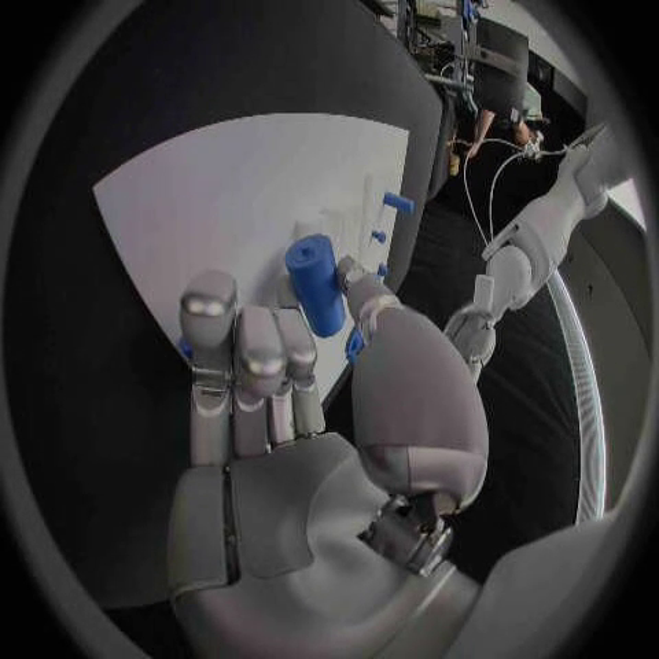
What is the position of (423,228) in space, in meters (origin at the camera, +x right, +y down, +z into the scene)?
(1.095, -0.892, 1.762)

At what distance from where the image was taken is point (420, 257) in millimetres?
1535

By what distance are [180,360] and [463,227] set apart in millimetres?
2797

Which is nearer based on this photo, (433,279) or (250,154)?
(250,154)

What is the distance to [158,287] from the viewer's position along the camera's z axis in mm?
72

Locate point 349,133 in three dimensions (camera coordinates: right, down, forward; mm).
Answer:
(24, -146, 136)

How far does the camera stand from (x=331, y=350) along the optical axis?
1.066 feet

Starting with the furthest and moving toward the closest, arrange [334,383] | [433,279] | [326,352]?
[433,279] > [334,383] > [326,352]

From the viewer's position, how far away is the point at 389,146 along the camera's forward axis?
19.7 centimetres

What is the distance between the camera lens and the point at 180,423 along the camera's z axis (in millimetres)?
115

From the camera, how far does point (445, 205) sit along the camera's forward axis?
2113 mm

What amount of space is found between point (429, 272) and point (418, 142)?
135.6cm

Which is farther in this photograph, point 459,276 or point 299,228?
point 459,276

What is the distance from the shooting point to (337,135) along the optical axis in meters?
0.13

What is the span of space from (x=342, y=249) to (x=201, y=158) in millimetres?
163

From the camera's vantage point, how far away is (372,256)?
294 millimetres

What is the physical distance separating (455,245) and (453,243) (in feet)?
0.07
